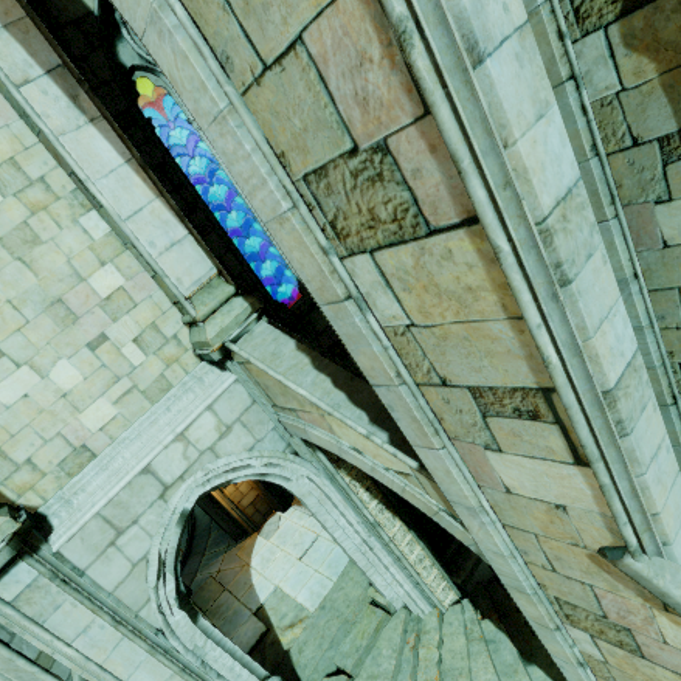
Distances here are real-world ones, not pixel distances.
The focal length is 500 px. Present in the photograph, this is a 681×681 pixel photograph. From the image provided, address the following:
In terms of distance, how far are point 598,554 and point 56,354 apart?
6595 mm

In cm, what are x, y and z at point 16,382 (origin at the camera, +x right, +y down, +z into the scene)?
(-405, 55, 608)

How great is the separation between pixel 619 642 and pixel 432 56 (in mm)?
6111

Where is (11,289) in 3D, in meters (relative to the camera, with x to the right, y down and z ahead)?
(-4.05, -0.59, 6.13)

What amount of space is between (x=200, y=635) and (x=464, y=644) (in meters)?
5.11

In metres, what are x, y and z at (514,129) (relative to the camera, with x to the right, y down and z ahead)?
(0.87, -1.04, 2.65)

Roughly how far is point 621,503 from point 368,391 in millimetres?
3209

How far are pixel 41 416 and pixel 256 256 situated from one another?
4.34 meters

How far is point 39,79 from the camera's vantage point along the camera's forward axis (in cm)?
602

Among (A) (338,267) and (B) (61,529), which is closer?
(A) (338,267)

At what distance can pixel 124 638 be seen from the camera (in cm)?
608

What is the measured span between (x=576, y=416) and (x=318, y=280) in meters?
2.24

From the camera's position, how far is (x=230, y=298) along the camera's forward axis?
23.6ft

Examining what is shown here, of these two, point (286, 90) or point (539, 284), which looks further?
point (286, 90)

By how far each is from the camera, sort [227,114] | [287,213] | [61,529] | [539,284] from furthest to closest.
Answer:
[61,529]
[287,213]
[227,114]
[539,284]

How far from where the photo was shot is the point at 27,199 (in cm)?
630

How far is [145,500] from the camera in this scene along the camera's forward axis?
653cm

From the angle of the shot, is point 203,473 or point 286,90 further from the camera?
point 203,473

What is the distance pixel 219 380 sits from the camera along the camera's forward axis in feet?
24.1

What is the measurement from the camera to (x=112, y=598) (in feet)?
20.3

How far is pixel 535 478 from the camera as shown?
4258mm

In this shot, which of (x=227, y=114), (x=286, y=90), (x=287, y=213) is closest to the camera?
(x=286, y=90)

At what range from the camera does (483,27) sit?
98.9 inches
